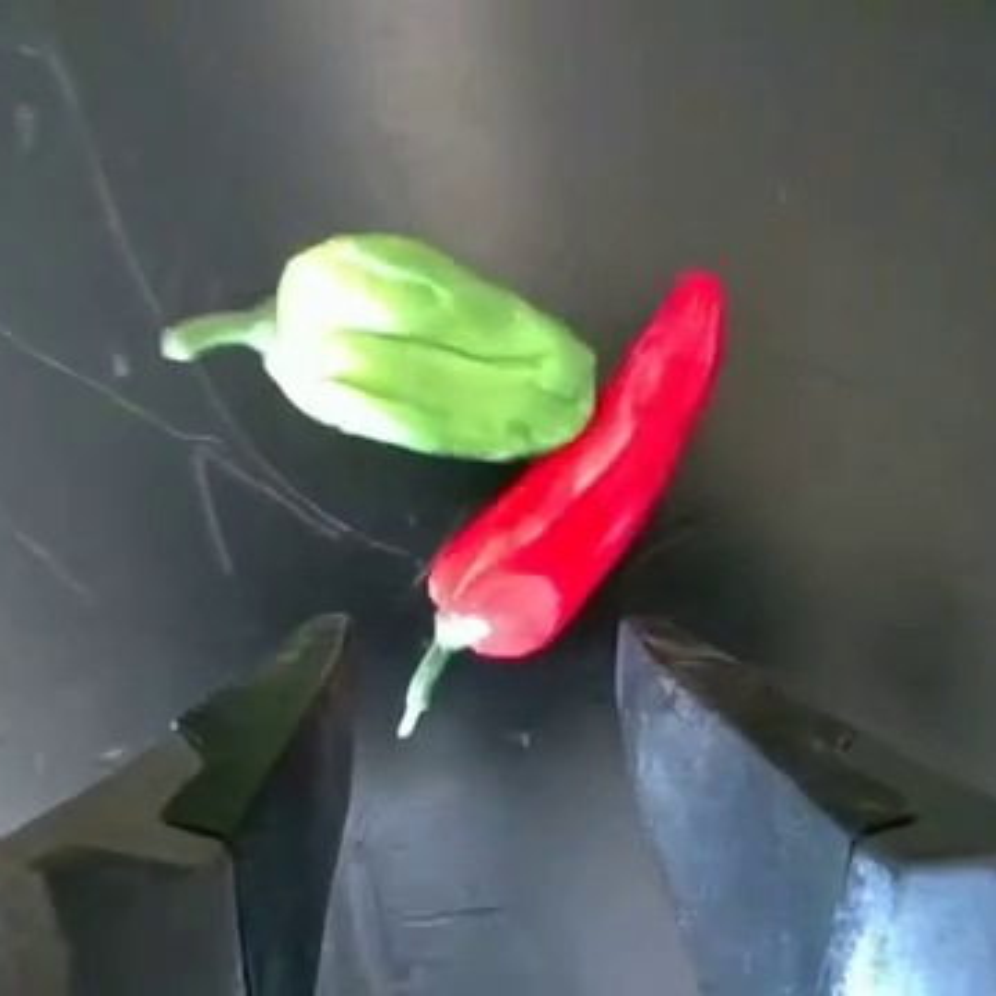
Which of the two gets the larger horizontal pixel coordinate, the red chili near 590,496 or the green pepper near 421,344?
The red chili
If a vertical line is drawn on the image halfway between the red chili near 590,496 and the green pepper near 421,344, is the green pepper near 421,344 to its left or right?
Left
